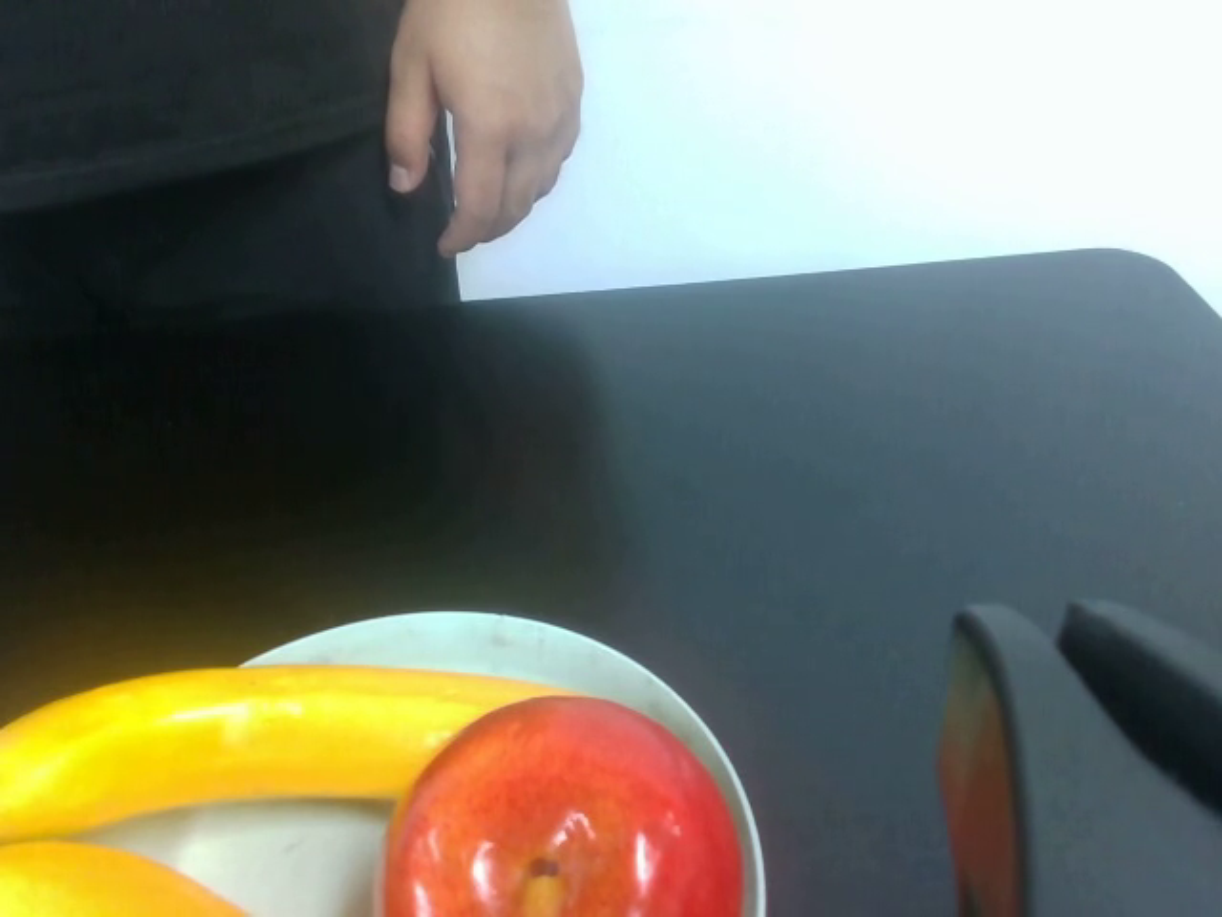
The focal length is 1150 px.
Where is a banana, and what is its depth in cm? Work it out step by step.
Pixel: (201, 736)
Opposite edges: (272, 667), (287, 798)
Span in pixels = √((287 − 272)² + (798 − 667)²) = 132 px
Real span ≈ 3.5 cm
Distance = focal length × real span / span in pixels = 1150 × 3.5 / 132 = 30.5 cm
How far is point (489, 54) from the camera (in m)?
0.47
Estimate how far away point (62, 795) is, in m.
0.29
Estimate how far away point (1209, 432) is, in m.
0.48
